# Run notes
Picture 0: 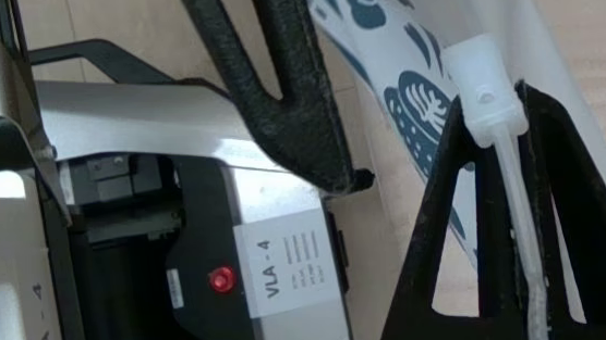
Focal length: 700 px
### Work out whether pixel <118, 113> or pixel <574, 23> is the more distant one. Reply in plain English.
Of the pair pixel <118, 113> and pixel <574, 23>, the one farther out is pixel <118, 113>.

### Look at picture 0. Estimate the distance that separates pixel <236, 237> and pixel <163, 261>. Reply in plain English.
As the crow flies, pixel <236, 237> to pixel <163, 261> is 119 millimeters.

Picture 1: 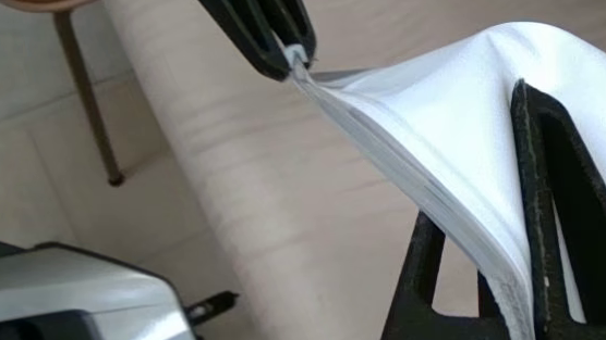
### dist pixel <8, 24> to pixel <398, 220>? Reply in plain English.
The segment joining pixel <8, 24> and pixel <398, 220> has a length of 1252 millimeters.

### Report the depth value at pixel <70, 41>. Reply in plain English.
Seen from the camera, pixel <70, 41> lies at a depth of 977 millimeters.

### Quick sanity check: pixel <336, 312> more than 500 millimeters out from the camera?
no

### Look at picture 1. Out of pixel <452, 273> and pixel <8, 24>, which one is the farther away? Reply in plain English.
Of pixel <452, 273> and pixel <8, 24>, the one with the larger depth is pixel <8, 24>.

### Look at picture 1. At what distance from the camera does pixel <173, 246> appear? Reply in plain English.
In camera coordinates, pixel <173, 246> has a depth of 1258 millimeters.

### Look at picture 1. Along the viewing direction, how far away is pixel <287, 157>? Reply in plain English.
By my estimate, pixel <287, 157> is 421 millimeters from the camera.

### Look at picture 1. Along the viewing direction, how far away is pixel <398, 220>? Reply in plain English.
The range from the camera to pixel <398, 220> is 400 millimeters.

